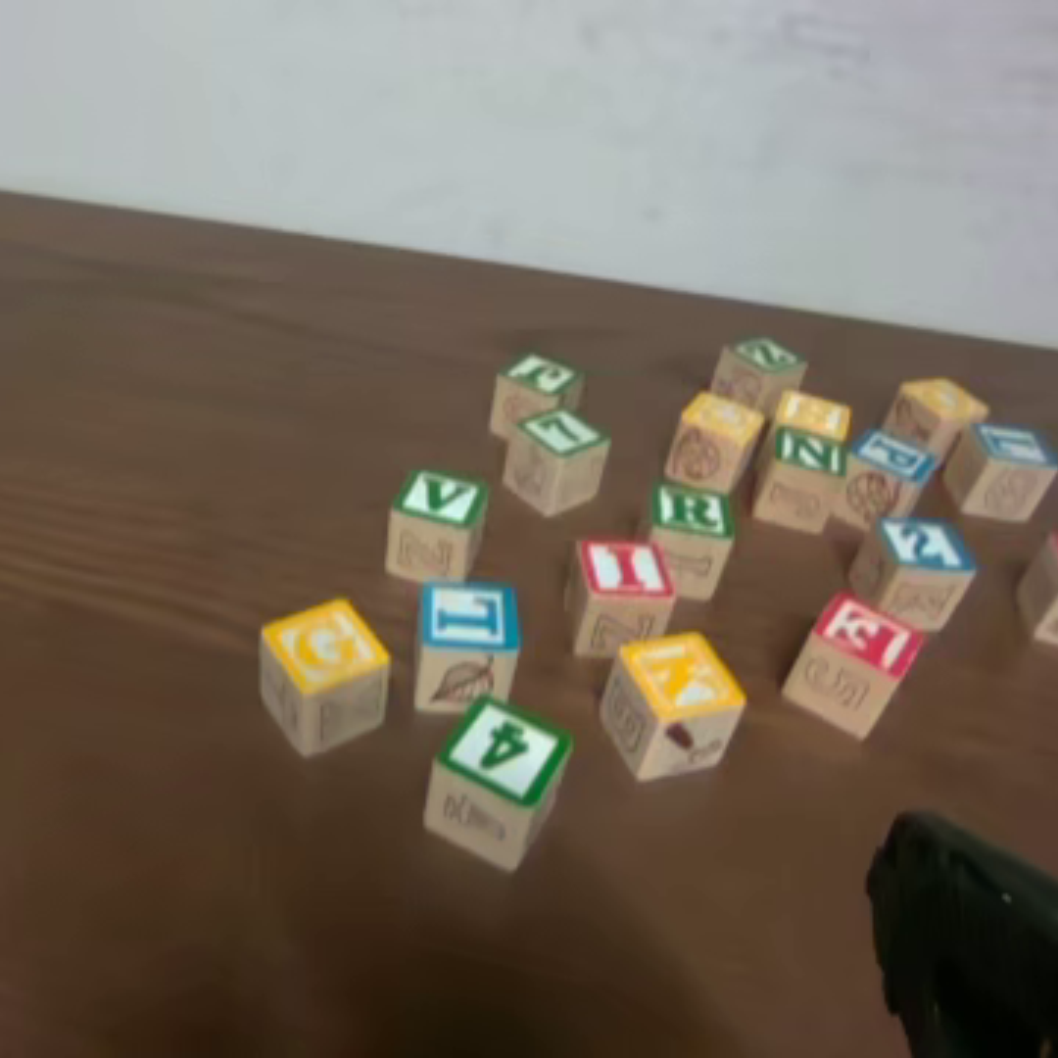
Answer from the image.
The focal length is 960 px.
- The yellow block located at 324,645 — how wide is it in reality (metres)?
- 0.03 m
